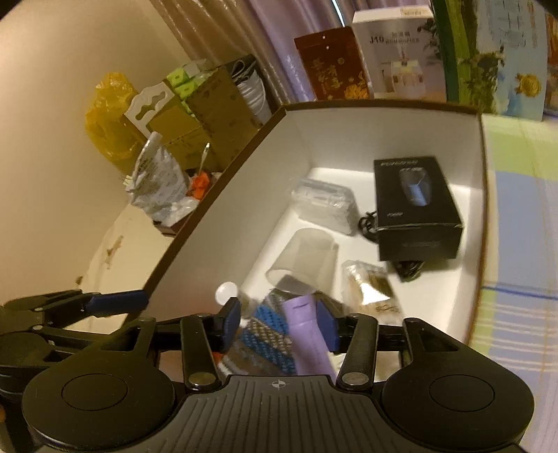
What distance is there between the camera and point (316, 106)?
288 mm

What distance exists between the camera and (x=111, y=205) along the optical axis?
1285mm

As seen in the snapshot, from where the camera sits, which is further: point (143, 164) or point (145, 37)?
point (145, 37)

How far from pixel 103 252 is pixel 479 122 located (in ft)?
5.027

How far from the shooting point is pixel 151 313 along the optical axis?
0.221 meters

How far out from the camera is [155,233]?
1018mm

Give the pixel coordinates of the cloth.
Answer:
(264, 330)

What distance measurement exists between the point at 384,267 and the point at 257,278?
0.150 meters

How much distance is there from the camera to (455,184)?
26.5cm

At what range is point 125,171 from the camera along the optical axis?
4.208ft

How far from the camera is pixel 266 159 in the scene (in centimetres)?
30.8

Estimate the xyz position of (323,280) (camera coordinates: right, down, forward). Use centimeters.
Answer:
(4.6, 4.0, 26.1)

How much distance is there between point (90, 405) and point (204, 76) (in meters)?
1.293

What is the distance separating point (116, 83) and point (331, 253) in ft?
4.559

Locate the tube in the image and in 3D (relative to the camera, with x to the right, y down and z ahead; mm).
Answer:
(307, 334), at (24, 76, 202)

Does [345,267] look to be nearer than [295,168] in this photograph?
Yes

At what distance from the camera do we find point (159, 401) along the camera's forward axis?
0.046 m

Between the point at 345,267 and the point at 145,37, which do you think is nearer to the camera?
the point at 345,267

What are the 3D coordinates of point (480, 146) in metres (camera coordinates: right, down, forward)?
(0.177, -0.083, 0.168)
